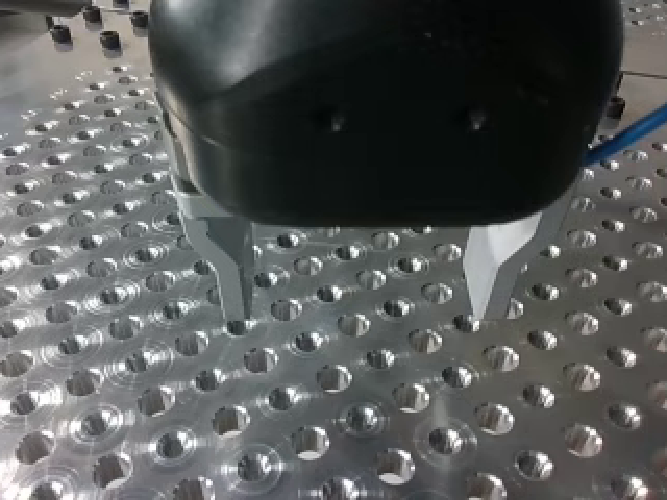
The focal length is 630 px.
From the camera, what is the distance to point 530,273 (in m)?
0.193

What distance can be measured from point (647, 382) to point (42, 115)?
0.805ft

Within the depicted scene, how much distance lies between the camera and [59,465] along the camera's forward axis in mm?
140

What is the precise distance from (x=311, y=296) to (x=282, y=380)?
0.032 m

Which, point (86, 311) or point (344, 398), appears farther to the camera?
point (86, 311)

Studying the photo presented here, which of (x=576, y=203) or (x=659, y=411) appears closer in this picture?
(x=659, y=411)

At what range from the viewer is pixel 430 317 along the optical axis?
17.8 centimetres

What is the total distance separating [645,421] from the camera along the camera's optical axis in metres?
0.152

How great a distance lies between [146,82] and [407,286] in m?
0.175

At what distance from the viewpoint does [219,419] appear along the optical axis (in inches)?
5.95

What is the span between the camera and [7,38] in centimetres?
208.3

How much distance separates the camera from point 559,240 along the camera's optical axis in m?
0.207

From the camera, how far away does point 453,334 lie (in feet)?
0.568

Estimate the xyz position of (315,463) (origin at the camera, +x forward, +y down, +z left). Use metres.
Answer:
(0.141, 0.048, 0.004)

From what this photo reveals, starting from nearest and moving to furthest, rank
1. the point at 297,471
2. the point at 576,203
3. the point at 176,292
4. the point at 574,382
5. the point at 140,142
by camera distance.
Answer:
the point at 297,471, the point at 574,382, the point at 176,292, the point at 576,203, the point at 140,142

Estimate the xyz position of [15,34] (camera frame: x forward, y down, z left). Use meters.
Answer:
(2.106, -0.717, 1.057)

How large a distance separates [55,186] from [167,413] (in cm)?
11.4

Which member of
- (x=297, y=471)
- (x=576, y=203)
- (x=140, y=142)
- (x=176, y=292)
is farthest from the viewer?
(x=140, y=142)

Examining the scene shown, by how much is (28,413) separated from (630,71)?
0.960 ft

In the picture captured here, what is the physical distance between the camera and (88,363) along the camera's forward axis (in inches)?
6.42

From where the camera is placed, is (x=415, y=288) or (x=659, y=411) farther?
(x=415, y=288)

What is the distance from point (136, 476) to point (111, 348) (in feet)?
0.134

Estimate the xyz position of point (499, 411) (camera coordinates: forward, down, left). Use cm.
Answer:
(15.4, 3.9, -4.0)
